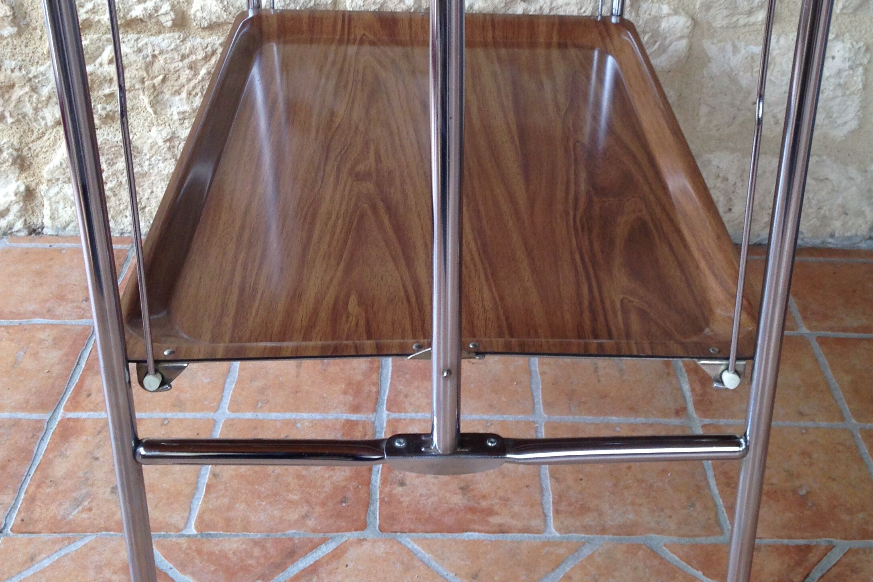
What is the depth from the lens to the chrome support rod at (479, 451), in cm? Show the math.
Edge pixels: (134, 451), (743, 451)
True size parallel to the image plane ≈ 38.3 cm
Apparent size = 743 - 134 = 609 px
Focal length ≈ 1250 px
Depth = focal length · true size / apparent size = 1250 · 38.3 / 609 = 78.6 cm
